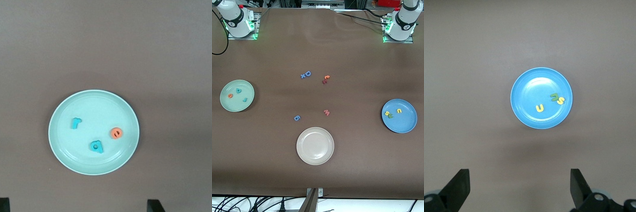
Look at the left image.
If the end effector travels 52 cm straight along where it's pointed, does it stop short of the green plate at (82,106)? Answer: no
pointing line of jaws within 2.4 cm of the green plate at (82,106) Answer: no
